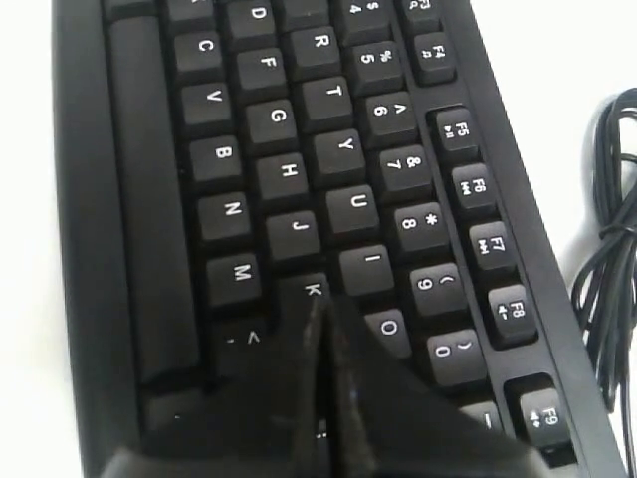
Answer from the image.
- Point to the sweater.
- I can't spot any sweater.
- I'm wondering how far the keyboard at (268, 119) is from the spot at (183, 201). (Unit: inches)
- Best guess: 1.5 in.
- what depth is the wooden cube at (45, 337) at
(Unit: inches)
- The camera can't see the wooden cube from here.
